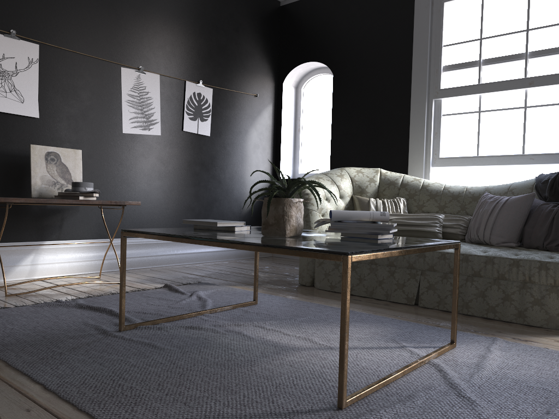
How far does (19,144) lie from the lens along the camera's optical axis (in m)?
4.18

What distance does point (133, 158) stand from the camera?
5.03m

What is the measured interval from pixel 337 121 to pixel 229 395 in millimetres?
4760

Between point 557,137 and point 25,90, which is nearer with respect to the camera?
point 25,90

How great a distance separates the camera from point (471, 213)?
14.2 ft

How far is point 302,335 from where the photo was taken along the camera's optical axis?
2.66 metres

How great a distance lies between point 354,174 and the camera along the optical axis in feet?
15.8

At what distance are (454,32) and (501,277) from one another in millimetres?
2960

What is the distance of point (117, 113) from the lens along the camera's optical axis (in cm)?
487

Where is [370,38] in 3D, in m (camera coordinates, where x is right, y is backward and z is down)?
(1.09, -5.77, -2.16)

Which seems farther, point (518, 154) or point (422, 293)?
point (518, 154)

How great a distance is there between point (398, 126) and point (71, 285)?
381cm

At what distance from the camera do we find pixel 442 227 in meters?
4.27

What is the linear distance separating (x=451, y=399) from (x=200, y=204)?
4.31m

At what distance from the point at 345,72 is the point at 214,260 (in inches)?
112

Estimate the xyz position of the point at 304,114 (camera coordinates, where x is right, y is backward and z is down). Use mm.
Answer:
(351, -6846, -1477)

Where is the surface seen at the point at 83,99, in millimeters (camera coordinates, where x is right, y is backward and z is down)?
(-1859, -4599, -1142)

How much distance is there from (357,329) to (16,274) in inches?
119

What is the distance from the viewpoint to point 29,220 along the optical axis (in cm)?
427

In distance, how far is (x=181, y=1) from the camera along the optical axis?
5410 mm

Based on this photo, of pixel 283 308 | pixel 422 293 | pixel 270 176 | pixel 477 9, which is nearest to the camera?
pixel 270 176

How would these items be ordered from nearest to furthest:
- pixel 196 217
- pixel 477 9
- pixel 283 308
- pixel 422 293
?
pixel 283 308
pixel 422 293
pixel 477 9
pixel 196 217

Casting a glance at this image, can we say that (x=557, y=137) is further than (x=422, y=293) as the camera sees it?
Yes
